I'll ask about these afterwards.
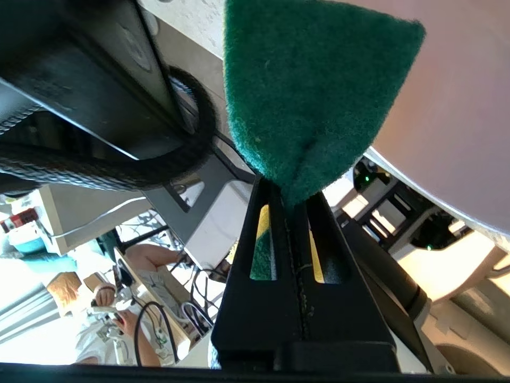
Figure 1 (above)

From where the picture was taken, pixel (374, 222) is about 88.9 centimetres away.
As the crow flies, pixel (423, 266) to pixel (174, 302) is 130.1 centimetres.
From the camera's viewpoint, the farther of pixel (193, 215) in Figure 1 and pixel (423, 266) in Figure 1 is pixel (423, 266) in Figure 1.
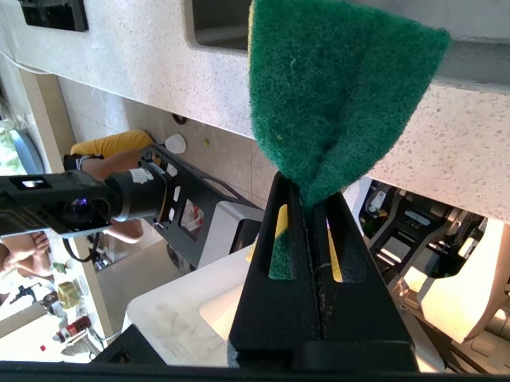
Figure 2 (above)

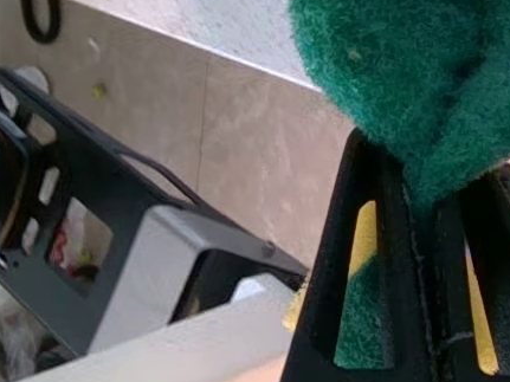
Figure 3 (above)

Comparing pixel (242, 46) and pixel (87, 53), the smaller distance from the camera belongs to pixel (242, 46).
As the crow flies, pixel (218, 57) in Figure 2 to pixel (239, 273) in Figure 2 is 26.6 centimetres.
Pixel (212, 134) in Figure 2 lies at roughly 189.4 centimetres from the camera.
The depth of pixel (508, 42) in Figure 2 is 37.6 centimetres.
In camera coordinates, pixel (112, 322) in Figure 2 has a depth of 162.0 centimetres.
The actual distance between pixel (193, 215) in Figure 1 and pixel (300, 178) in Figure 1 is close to 34.3 centimetres.
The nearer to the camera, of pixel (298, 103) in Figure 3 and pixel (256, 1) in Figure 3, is pixel (256, 1) in Figure 3.
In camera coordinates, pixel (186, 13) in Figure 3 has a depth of 46.6 centimetres.
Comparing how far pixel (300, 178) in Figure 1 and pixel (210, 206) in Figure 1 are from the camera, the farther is pixel (210, 206) in Figure 1.
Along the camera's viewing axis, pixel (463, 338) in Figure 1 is 111.5 centimetres out.
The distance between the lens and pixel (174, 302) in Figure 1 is 182.8 centimetres.
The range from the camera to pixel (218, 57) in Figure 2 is 43.2 centimetres.
